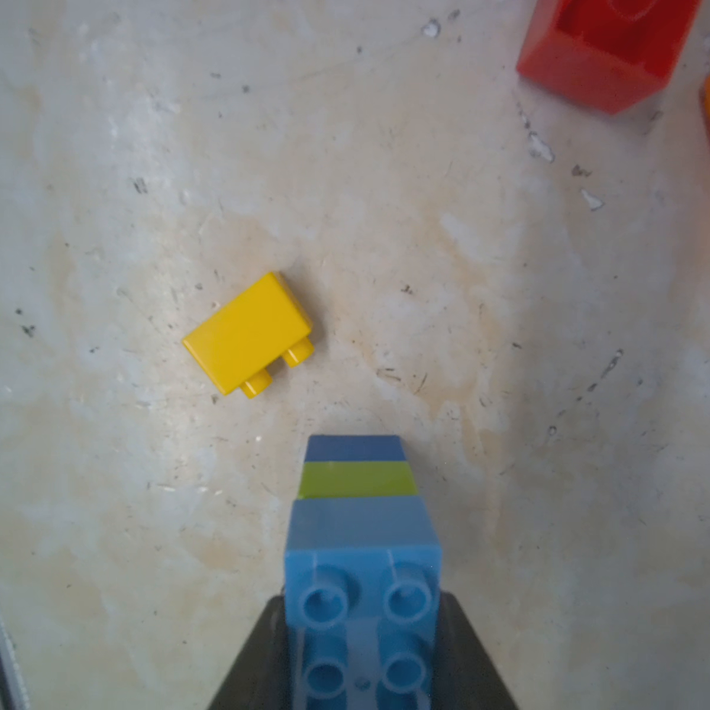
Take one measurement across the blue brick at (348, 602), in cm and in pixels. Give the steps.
Actual size ≈ 3.1 cm
Edges: (285, 602), (438, 602)
Apparent size = 438 − 285 = 153 px
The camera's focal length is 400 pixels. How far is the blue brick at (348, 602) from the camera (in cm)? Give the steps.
Depth = focal length × actual size ÷ apparent size = 400 × 3.1 ÷ 153 = 8.1 cm
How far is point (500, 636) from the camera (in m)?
0.158
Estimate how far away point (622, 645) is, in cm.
16.2
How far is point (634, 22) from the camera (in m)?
0.094
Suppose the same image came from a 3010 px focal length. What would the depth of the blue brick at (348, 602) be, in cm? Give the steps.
Depth = focal length × actual size ÷ apparent size = 3010 × 3.1 ÷ 153 = 61.0 cm
